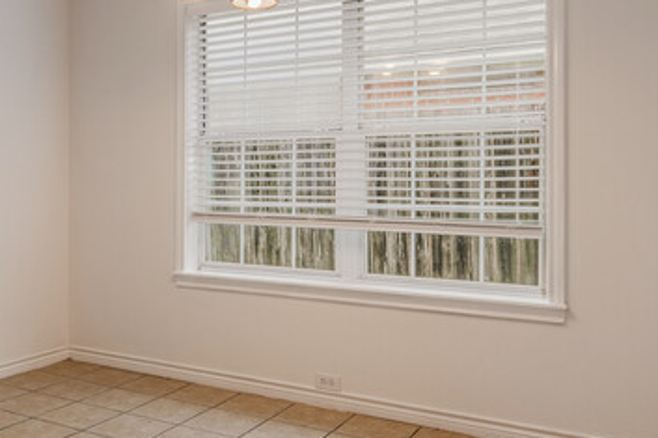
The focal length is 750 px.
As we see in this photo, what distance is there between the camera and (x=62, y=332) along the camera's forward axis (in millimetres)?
4668

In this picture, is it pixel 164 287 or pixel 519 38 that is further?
pixel 164 287

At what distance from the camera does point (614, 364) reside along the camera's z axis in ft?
11.5

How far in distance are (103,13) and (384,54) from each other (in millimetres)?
1855

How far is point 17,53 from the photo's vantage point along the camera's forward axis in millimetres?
4181

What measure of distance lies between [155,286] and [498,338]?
195cm

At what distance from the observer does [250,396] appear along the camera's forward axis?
417 centimetres

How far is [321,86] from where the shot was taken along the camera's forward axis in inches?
159

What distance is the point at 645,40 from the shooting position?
133 inches

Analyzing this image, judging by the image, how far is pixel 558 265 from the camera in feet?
11.6

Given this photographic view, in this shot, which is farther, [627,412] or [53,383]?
[53,383]

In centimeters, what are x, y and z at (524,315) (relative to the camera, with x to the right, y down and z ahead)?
(82, 42, 360)

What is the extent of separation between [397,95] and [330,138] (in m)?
0.42

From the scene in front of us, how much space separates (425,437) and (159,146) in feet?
7.06

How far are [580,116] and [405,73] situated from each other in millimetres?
815

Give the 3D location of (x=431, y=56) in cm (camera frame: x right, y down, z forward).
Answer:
(46, -79, 379)

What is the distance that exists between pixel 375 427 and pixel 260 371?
749mm

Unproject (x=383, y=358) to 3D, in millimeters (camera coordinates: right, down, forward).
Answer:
(232, 688, 3877)

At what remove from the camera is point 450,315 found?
12.3 ft

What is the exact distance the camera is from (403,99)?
3.85 m

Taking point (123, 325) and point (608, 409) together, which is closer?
point (608, 409)
